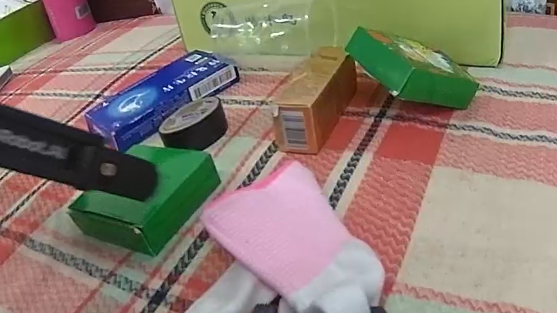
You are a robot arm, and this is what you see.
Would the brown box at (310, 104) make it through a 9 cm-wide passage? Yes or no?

Yes.

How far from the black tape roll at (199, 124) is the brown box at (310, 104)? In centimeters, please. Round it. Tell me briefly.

Around 7 cm, point to point.

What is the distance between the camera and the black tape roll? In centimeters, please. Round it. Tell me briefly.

Looks like 28 cm.

